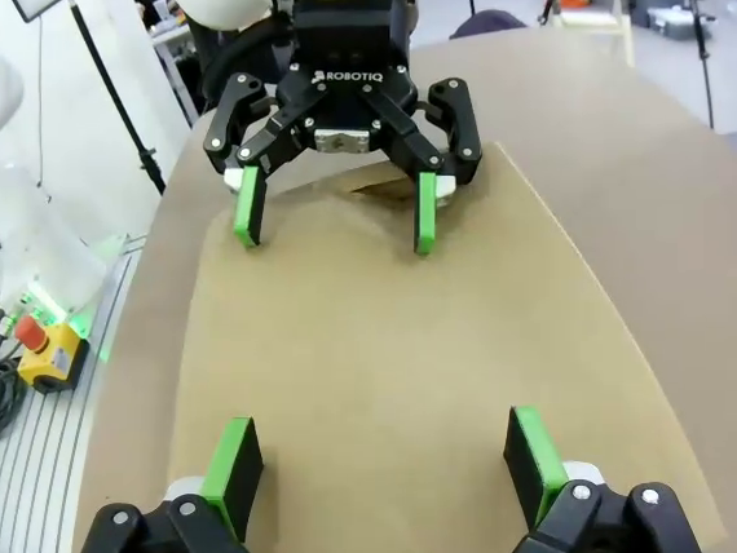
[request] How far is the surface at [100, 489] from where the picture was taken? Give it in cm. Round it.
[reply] 26 centimeters
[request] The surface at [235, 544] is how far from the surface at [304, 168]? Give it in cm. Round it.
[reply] 42 centimeters
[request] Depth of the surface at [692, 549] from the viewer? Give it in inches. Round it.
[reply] 3 inches
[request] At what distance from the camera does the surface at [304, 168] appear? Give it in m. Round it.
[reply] 0.47 meters
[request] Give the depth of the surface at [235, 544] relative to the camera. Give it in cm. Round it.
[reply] 8 centimeters
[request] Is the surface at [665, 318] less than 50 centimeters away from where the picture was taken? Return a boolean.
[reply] true
